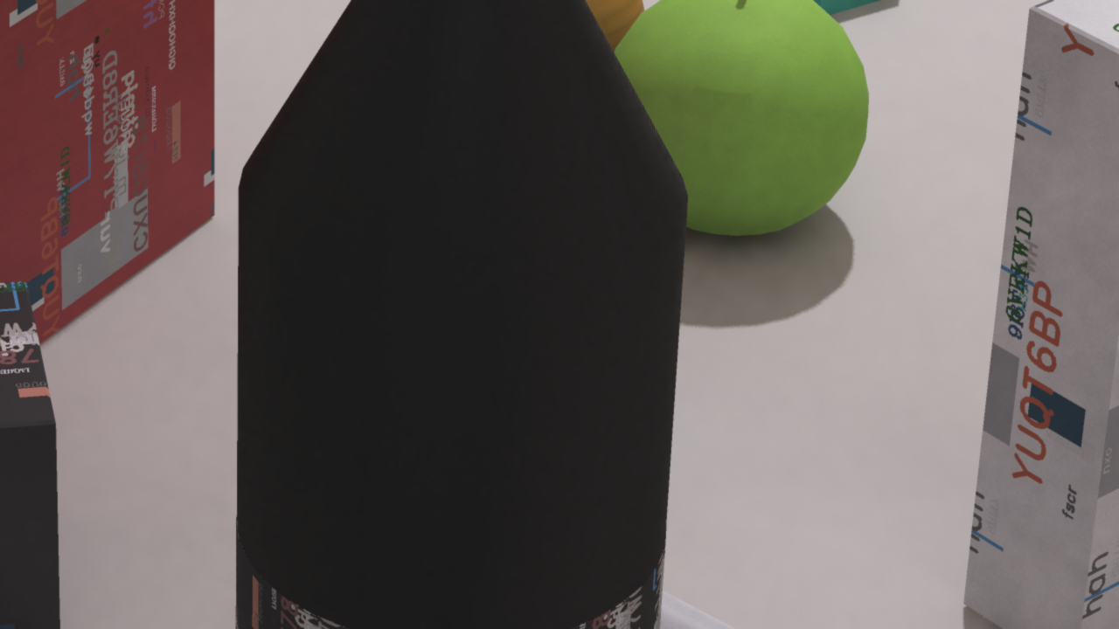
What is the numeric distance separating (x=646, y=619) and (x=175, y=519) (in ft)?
1.00

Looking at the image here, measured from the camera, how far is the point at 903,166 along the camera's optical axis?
1.35 meters

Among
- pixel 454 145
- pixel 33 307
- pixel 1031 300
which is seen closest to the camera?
pixel 454 145

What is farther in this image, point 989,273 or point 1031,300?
point 989,273

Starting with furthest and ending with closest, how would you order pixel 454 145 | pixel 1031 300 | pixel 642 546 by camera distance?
pixel 1031 300 > pixel 642 546 > pixel 454 145

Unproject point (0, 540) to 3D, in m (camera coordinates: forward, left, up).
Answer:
(1.086, 0.140, -0.056)

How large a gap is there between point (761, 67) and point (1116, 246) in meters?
0.23

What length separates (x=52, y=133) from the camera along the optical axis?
1.21 metres

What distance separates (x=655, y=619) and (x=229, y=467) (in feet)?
1.04

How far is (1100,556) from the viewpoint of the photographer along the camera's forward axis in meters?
1.10

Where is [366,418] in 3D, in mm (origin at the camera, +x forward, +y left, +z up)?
(829, 37, -20)

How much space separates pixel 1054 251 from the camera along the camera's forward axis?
1072 millimetres

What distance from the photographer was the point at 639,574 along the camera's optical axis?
870 millimetres

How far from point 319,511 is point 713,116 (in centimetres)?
43.3

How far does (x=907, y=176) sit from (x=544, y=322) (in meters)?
0.54

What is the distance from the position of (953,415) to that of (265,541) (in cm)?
39.8

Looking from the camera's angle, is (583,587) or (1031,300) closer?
(583,587)

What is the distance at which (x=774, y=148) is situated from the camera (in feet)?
4.14

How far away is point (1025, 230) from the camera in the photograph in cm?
107.8

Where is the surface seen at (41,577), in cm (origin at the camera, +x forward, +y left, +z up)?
(109.4, 13.0, -6.6)

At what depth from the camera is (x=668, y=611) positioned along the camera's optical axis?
3.579 feet

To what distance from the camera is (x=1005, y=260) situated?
108.7 centimetres

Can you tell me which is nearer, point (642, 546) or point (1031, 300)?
point (642, 546)
